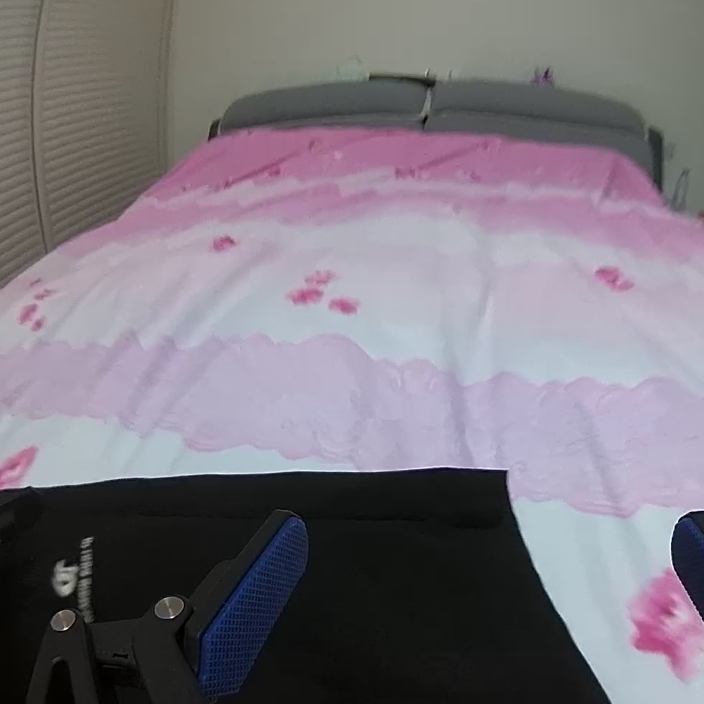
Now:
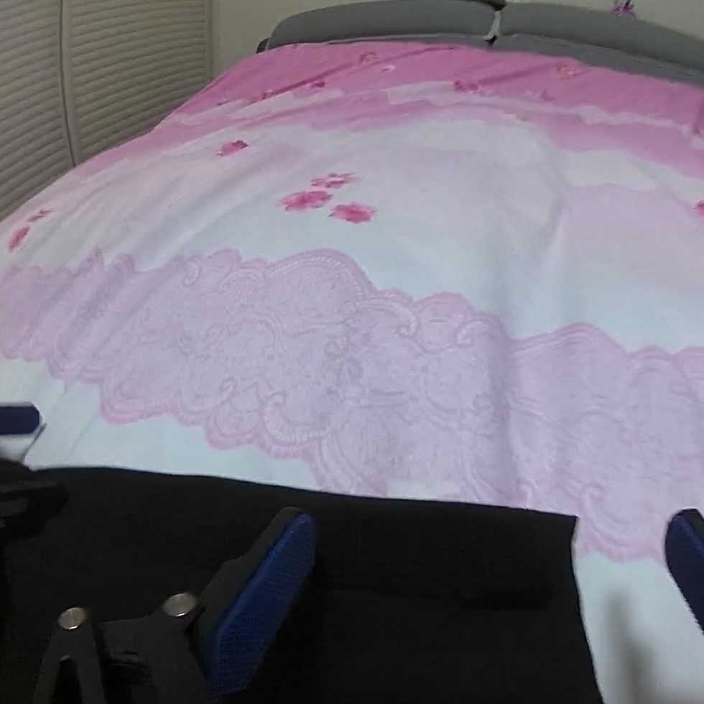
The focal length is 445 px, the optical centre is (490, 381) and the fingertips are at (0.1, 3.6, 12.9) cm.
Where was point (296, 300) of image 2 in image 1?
[322, 370]
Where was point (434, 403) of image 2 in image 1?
[420, 425]
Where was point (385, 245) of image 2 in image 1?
[372, 328]
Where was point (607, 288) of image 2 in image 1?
[523, 344]
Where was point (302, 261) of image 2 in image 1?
[319, 342]
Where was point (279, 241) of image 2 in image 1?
[297, 327]
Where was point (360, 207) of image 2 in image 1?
[348, 301]
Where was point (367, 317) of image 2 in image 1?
[371, 378]
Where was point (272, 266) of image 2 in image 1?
[298, 346]
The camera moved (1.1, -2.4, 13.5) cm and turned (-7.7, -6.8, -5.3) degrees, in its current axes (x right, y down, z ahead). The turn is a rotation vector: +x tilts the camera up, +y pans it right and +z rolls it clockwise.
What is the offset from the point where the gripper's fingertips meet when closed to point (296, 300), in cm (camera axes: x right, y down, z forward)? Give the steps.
Match in image 1: (322, 370)
Lens distortion: large, but it mostly cancels out here
With the camera's turn undone = (322, 370) rotated by (7.7, 6.8, 5.3) degrees = (382, 298)
Parallax in x = 382 - 296 = 86 px
Pixels from centre = 382 - 490 = -108 px
Depth = (focal length × move right - pixels from centre × move ahead) / parallax = (445 × 1.1 - (-108) × 13.5) / 86 = (489.5 - (-1458)) / 86 = 1947.5 / 86 = 22.6 cm
Right of the camera ≈ -10.8 cm
Down from the camera ≈ -4.5 cm
Offset = (right, down, depth) - fingertips = (-10.8, -4.5, 22.6) - (0.1, 3.6, 12.9) = (-10.9, -8.1, 9.7) cm
Is that point where the fingertips would close? no
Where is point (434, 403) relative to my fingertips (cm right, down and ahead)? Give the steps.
Match in image 1: (420, 425)
Lens distortion: small
With the camera's turn undone = (420, 425) rotated by (7.7, 6.8, 5.3) degrees = (473, 361)
Parallax in y = 361 - 403 = -42 px
Pixels from centre = 361 - 381 = -20 px
Depth = (focal length × move down - pixels from centre × move ahead) / parallax = (445 × (-2.4) - (-20) × 13.5) / (-42) = (-1068 - (-270)) / (-42) = -798 / (-42) = 19.0 cm
Right of the camera = (x - centre x) × depth / focal length = (434 - 490) × 19.0 / 445 = -2.4 cm
Down from the camera = (y - centre y) × depth / focal length = (403 - 381) × 19.0 / 445 = 0.9 cm
Offset = (right, down, depth) - fingertips = (-2.4, 0.9, 19.0) - (0.1, 3.6, 12.9) = (-2.5, -2.7, 6.1) cm
Is that point where the fingertips would close? no
